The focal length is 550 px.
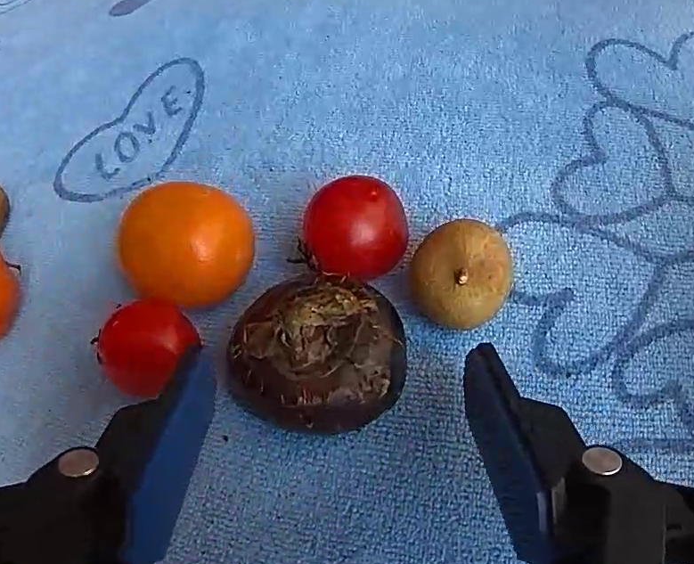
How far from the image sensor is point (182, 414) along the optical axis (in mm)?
99

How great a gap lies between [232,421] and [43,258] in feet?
0.337

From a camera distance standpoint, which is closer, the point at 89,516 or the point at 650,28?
the point at 89,516

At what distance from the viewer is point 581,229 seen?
151 millimetres

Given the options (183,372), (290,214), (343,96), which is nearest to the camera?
(183,372)

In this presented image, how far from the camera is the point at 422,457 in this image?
4.98 inches

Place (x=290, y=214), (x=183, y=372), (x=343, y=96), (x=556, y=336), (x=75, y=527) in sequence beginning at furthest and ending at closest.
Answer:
(x=343, y=96)
(x=290, y=214)
(x=556, y=336)
(x=183, y=372)
(x=75, y=527)

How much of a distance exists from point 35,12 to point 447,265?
0.349 meters

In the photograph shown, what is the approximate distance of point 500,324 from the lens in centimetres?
14.1

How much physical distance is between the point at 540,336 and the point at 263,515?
0.273 feet

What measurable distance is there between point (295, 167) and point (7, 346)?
120mm

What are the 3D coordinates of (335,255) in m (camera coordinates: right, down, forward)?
(-0.003, -0.007, 0.143)

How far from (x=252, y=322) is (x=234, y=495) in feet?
0.146

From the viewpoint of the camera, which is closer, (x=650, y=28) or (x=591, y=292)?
(x=591, y=292)

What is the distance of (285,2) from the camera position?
9.69 inches

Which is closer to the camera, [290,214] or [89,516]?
[89,516]

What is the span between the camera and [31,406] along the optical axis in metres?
0.149

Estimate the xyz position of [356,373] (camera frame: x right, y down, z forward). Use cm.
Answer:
(0.2, 2.1, 12.2)

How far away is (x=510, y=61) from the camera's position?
0.637 ft

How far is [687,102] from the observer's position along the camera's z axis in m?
0.168

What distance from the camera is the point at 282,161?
187mm

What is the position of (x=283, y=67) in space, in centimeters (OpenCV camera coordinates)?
(-2.6, -8.9, 21.5)

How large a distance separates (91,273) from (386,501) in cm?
12.2
